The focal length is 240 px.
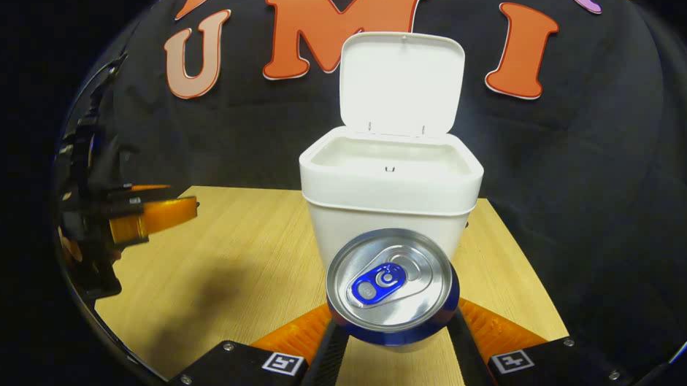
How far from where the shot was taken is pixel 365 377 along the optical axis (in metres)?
0.22

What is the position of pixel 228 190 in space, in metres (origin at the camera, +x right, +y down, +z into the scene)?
(-0.410, -0.015, 0.761)

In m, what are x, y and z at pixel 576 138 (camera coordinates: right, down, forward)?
(0.598, -0.182, 0.370)

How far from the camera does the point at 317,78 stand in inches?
18.26

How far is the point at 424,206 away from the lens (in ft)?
0.68

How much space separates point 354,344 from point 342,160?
32.8 cm

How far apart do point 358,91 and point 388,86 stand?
49 millimetres

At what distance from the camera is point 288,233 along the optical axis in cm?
52.6

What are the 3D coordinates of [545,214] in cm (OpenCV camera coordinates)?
(60.2, 6.9, 51.3)

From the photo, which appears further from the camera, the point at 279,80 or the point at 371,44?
the point at 279,80

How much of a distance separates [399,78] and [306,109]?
27.5 cm

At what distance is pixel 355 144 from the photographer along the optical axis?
0.38 meters

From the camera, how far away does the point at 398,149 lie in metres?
0.37

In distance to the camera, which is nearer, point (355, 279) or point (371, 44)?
point (355, 279)

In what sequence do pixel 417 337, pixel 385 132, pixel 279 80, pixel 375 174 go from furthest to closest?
pixel 279 80 > pixel 385 132 > pixel 375 174 > pixel 417 337

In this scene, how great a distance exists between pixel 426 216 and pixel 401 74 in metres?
0.25

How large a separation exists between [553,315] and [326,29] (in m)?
0.77

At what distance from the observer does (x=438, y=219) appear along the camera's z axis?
21.4 centimetres

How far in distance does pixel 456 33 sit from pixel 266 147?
1.872 feet

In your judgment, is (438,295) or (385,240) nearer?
(438,295)

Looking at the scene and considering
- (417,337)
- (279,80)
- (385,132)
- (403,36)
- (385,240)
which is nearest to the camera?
(417,337)

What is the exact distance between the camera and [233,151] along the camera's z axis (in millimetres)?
660

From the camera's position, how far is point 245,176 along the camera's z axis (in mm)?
727
